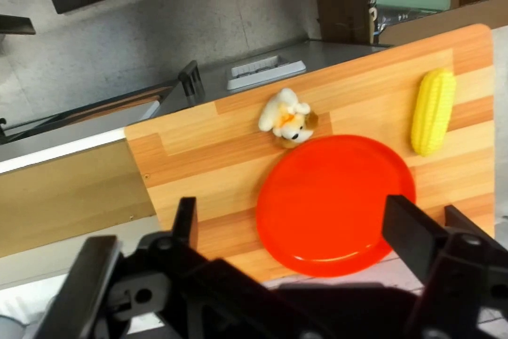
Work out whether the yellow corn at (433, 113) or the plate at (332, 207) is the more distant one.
That's the plate.

